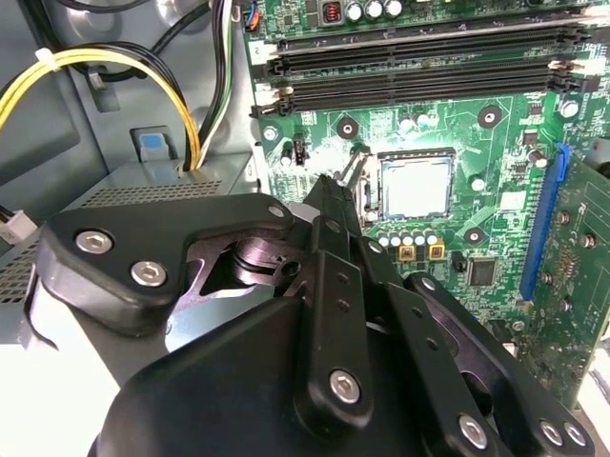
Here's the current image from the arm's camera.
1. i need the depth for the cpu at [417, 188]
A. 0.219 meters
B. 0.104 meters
A
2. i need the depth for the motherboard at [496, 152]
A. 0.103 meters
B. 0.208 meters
B
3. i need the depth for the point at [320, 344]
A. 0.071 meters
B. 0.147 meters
A
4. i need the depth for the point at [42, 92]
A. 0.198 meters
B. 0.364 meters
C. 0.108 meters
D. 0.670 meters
A
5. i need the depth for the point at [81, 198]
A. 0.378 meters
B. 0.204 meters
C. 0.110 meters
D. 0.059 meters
B
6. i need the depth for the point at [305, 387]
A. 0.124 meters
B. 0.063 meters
B
